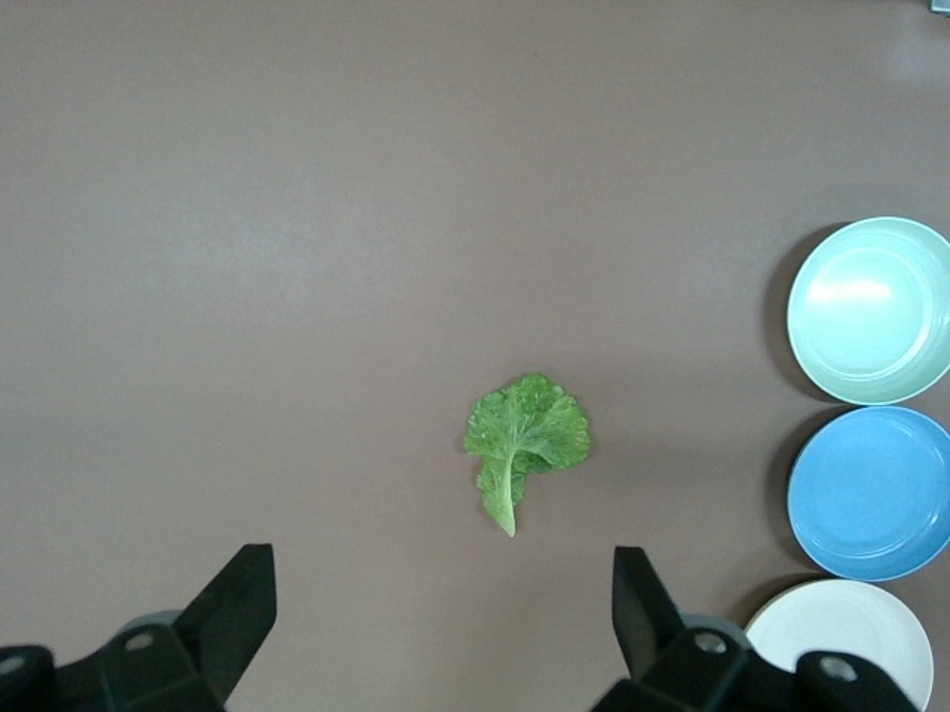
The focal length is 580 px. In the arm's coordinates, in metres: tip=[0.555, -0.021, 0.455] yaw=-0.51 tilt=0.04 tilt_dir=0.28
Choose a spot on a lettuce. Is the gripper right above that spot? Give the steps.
Lettuce: at (529, 429)
Where the gripper would land: (460, 394)
Gap right in the picture ≈ 0.072 m
Gap up in the picture ≈ -0.037 m
Picture right, in the arm's axes = (cos(yaw), sin(yaw)) = (cos(-0.51), sin(-0.51)) = (0.873, -0.488)
Picture up, in the arm's axes = (-sin(yaw), cos(yaw)) = (0.488, 0.873)
Move = gap right × picture right + gap up × picture up = 0.072 × (0.873, -0.488) + (-0.037) × (0.488, 0.873) = (0.045, -0.067) m
New position = tip + move = (0.555, -0.021) + (0.045, -0.067) = (0.600, -0.088) m
Length of the move = √(0.045² + (-0.067)²) = 0.081 m
Lined up (within 0.02 m)? 0.081 ≥ 0.02, so no
